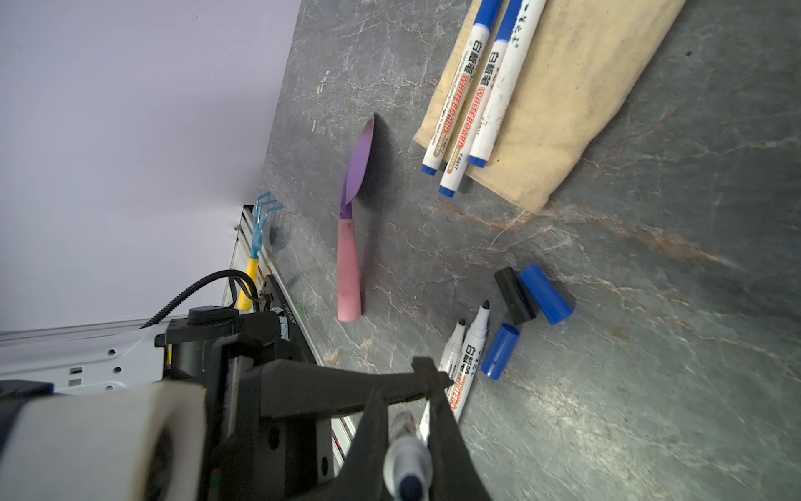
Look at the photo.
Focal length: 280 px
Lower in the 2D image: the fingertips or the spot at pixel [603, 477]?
the spot at pixel [603, 477]
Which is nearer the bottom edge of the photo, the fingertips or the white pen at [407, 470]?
the white pen at [407, 470]
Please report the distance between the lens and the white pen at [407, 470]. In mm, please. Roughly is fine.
61
